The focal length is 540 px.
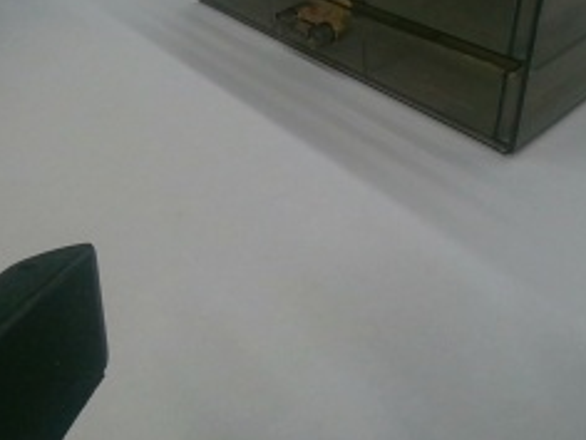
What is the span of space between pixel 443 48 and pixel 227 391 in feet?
0.474

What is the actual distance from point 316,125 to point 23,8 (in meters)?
0.263

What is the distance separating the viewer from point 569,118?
215 millimetres

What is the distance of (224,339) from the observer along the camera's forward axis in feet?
0.524

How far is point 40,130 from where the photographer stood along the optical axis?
25.7 centimetres

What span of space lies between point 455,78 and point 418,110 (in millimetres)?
27

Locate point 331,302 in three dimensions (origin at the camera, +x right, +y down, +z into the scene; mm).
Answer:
(12, 25, 164)

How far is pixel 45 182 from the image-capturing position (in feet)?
0.743

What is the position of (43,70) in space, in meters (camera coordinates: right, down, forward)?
(-0.138, -0.082, 0.302)

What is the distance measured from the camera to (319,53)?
0.871 feet

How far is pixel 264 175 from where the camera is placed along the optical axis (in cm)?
21.2

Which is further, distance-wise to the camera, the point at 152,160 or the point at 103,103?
the point at 103,103

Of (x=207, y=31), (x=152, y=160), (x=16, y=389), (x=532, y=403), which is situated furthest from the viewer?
(x=207, y=31)

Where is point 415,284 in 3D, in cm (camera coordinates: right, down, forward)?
(3.8, 2.0, 16.4)

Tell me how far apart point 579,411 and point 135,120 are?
211 millimetres

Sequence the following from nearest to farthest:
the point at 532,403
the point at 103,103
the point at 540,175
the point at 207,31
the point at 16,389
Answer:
the point at 16,389 < the point at 532,403 < the point at 540,175 < the point at 103,103 < the point at 207,31

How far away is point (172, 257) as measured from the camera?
0.187 meters

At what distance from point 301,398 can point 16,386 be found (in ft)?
0.293

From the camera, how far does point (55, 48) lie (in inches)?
12.67

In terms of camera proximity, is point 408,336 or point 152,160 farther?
point 152,160

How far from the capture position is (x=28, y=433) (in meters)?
0.068

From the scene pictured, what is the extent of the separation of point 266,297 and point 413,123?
10.3 centimetres
